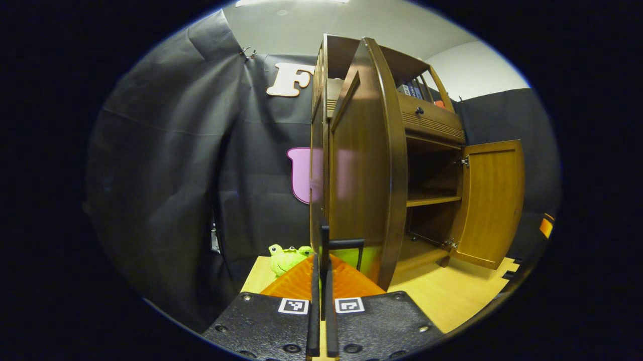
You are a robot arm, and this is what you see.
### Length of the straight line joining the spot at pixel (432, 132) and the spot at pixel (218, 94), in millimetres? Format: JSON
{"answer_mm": 806}

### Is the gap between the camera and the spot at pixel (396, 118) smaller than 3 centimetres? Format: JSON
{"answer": false}

